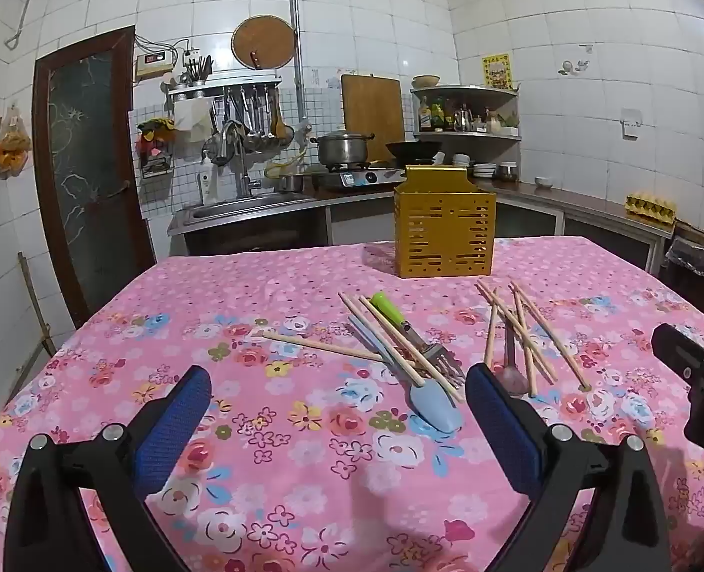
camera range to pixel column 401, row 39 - 161cm
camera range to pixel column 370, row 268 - 50cm
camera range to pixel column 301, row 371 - 28cm
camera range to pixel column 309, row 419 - 22cm
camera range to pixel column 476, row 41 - 163cm
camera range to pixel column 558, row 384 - 23cm
